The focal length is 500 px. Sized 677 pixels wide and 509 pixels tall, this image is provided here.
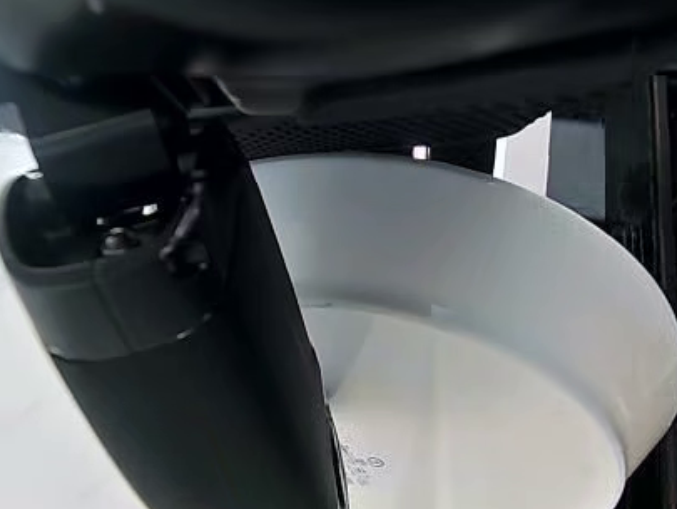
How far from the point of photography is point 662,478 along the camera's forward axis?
39.6 cm

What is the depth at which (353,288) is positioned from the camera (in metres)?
0.114

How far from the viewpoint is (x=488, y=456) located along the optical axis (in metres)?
0.139

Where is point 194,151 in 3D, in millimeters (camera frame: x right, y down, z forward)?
(-16, -12, 57)

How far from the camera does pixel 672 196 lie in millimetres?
496

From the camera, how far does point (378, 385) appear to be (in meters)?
0.127

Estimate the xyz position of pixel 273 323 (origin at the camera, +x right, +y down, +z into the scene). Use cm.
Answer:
(-0.8, 0.9, 6.3)

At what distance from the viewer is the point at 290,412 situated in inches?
2.62

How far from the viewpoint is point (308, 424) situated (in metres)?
0.071

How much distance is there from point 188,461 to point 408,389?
7.3 centimetres

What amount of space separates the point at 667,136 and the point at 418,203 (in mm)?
506

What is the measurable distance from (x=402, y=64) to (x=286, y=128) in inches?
2.46

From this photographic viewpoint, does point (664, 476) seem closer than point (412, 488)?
No

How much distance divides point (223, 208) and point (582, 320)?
0.314ft

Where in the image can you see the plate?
[497, 412]

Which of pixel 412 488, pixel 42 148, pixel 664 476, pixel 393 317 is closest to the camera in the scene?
pixel 42 148

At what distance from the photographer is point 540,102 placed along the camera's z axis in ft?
0.250

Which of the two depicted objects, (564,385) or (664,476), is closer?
(564,385)
